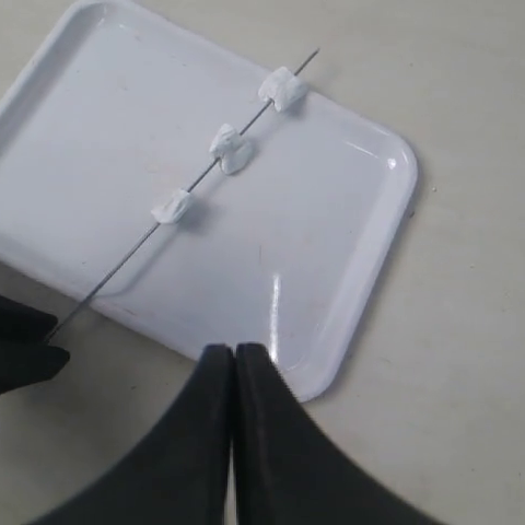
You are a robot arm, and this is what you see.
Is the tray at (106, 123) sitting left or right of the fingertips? left
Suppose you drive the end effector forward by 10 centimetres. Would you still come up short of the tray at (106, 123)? yes
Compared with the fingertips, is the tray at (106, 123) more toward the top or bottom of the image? top
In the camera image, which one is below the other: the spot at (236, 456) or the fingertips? the spot at (236, 456)
